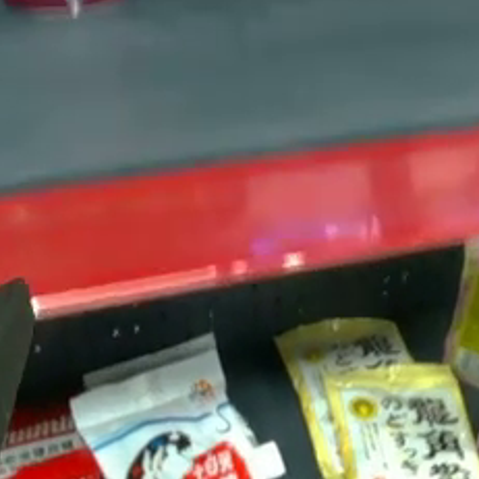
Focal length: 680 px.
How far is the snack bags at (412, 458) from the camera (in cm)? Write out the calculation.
Physical size ≈ 12.5 cm
Edge pixels: (344, 470), (475, 447)
Apparent size = sqrt((475 - 344)^2 + (470 - 447)^2) = 133 px
Depth = focal length * physical size / apparent size = 680 * 12.5 / 133 = 63.9 cm
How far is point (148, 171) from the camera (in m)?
0.226
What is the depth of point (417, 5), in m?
0.337
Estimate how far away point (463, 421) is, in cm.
64.4
